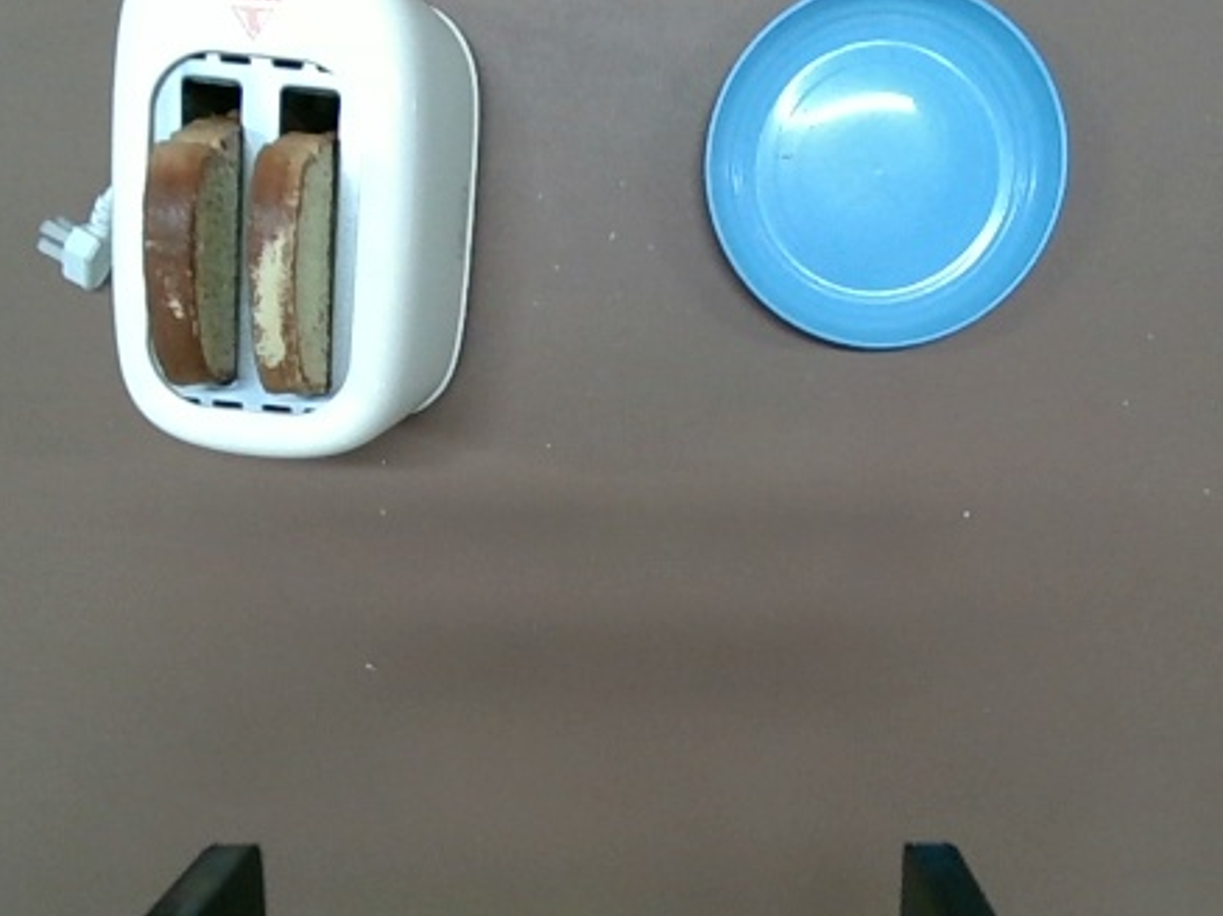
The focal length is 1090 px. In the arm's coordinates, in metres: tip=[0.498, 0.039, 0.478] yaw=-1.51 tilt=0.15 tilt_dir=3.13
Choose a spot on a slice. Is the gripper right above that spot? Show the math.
Slice: pixel (194, 166)
Where the gripper would land: (645, 366)
Offset right in the picture ≈ -0.166 m
Offset up in the picture ≈ 0.113 m
Picture right, in the arm's axes = (cos(yaw), sin(yaw)) = (cos(-1.51), sin(-1.51)) = (0.061, -0.998)
Picture up, in the arm's axes = (-sin(yaw), cos(yaw)) = (0.998, 0.061)
Move = offset right · picture right + offset up · picture up = -0.166 · (0.061, -0.998) + 0.113 · (0.998, 0.061) = (0.103, 0.173) m
New position = tip + move = (0.498, 0.039) + (0.103, 0.173) = (0.601, 0.212) m
Distance to move = √(0.103² + 0.173²) = 0.201 m
Lined up (within 0.02 m)? 0.201 ≥ 0.02, so no
